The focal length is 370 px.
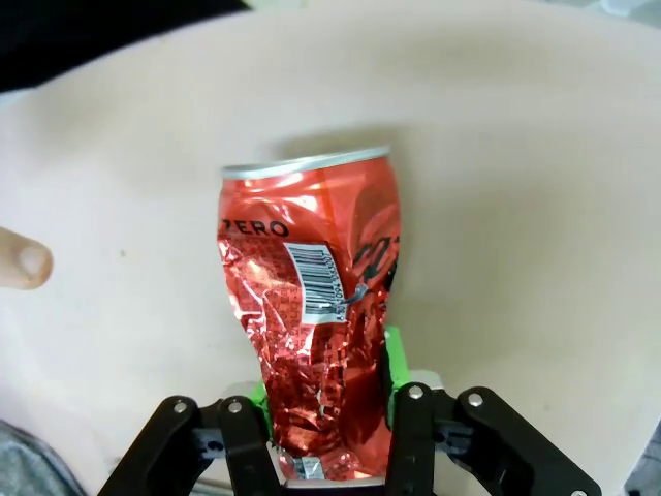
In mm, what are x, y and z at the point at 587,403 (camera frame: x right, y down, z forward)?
(134, 75, 152)

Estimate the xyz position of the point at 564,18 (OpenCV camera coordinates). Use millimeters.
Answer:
(89, -90, 101)

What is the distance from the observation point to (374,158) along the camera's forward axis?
10.1cm

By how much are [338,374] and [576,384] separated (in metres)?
0.128

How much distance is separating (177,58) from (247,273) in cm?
9.7

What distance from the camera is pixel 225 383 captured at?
0.181 meters

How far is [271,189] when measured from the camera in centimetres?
9.7

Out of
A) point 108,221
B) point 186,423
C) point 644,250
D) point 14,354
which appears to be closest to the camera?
point 186,423

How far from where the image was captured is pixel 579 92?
0.359 feet

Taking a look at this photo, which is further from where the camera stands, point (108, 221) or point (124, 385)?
point (124, 385)

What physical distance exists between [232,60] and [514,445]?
0.155 m

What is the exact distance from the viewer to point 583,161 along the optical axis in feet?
0.388

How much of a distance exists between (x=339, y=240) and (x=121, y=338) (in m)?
0.152

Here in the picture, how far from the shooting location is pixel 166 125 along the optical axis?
141 millimetres

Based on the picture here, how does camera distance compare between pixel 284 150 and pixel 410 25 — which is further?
pixel 284 150

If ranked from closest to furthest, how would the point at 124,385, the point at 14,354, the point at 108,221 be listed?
the point at 108,221, the point at 124,385, the point at 14,354

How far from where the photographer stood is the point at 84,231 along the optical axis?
166 millimetres

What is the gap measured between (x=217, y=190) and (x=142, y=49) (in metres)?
0.073

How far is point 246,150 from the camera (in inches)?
5.48

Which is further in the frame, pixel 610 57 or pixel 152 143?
pixel 152 143

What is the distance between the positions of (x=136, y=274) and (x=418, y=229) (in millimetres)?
131

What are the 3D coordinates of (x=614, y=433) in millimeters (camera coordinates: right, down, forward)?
(166, 102, 156)

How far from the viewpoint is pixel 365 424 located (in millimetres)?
120
